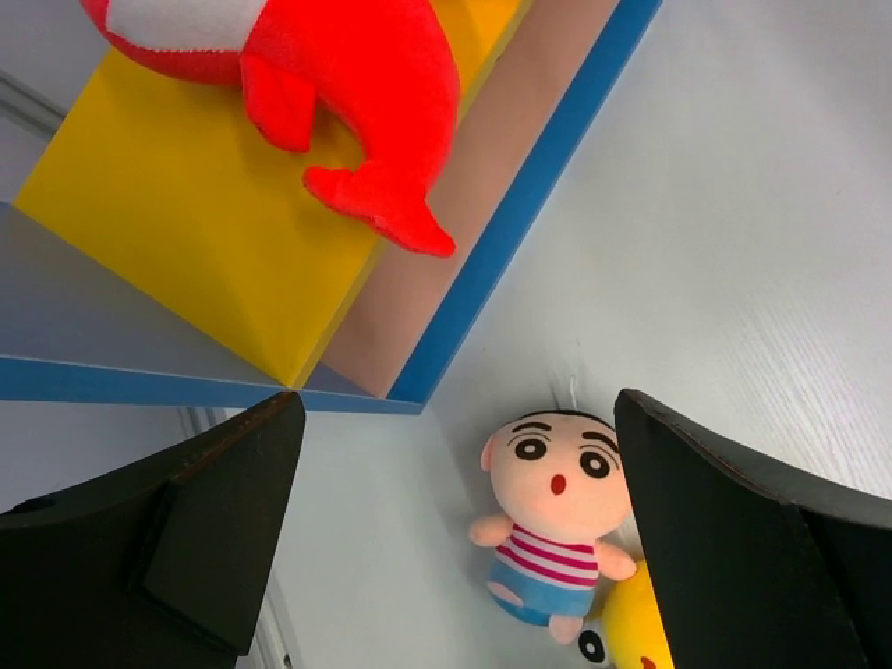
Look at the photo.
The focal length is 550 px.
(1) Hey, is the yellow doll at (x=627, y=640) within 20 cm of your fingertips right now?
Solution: no
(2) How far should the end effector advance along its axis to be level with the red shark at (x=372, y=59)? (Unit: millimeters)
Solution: Approx. 142 mm.
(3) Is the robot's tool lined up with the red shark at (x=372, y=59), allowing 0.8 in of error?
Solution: no
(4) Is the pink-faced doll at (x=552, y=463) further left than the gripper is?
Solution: no
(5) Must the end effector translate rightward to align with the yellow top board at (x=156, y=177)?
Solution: no
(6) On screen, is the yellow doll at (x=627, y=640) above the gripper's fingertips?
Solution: No.
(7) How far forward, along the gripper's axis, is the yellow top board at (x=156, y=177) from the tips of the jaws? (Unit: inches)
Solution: I'd say 6.4 in.
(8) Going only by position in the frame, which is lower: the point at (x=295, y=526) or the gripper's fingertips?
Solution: The point at (x=295, y=526) is lower in the frame.
